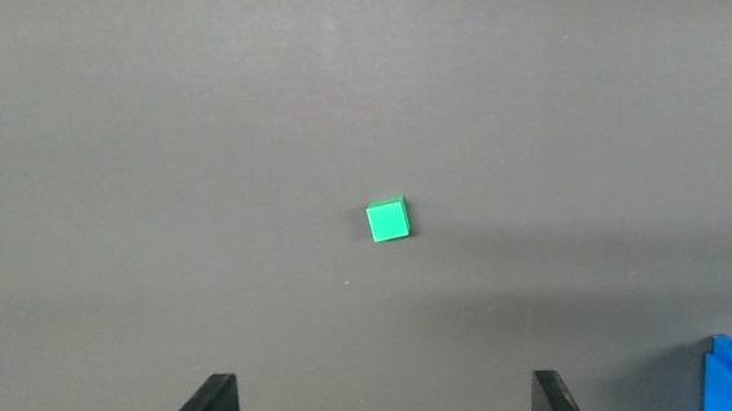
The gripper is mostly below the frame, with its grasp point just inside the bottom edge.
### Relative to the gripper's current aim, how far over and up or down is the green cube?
Left: 0.022 meters, then up: 0.034 meters.

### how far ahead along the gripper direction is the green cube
Approximately 0.345 meters.

